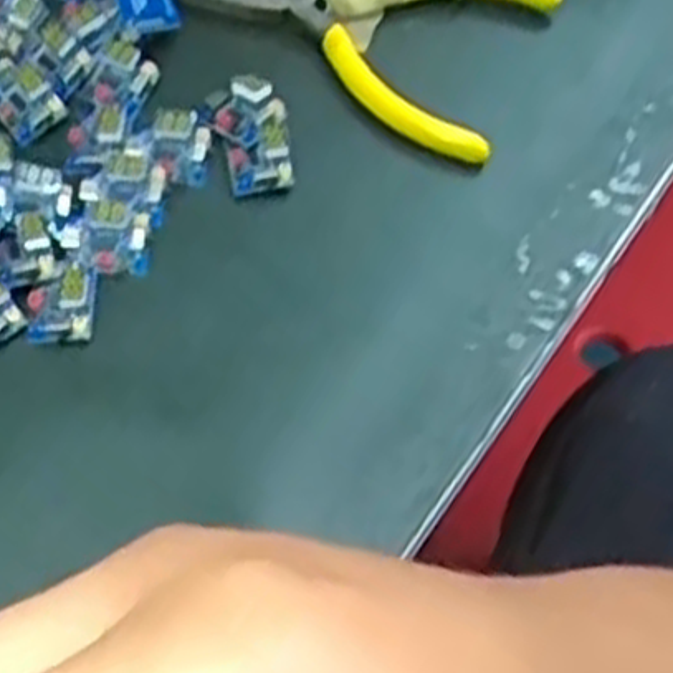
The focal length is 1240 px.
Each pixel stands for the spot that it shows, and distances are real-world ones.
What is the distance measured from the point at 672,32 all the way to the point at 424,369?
193mm

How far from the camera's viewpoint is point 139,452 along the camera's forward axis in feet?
1.279

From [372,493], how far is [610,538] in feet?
0.459

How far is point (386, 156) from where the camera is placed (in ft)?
1.544

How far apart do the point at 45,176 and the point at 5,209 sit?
0.019 m

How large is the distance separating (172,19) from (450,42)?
0.109 m

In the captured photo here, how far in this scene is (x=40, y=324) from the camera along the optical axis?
1.346ft

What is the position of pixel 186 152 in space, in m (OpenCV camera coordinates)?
(-0.055, -0.066, 0.453)

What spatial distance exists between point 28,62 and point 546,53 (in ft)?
0.662

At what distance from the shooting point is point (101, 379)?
0.404 meters

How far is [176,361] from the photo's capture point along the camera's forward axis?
41.1 cm

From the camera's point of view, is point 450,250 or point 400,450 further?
point 450,250

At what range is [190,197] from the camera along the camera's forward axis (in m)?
0.450

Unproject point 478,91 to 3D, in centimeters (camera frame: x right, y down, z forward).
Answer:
(5.5, -9.5, 49.6)

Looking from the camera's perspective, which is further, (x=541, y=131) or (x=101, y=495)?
(x=541, y=131)

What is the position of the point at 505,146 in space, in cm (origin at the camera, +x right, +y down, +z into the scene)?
(6.3, -7.1, 47.7)

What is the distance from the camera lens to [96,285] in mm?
419

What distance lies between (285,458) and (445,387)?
6.0 centimetres

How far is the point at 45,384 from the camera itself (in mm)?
402

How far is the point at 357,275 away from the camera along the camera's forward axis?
43.6cm

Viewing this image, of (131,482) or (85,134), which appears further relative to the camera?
(85,134)
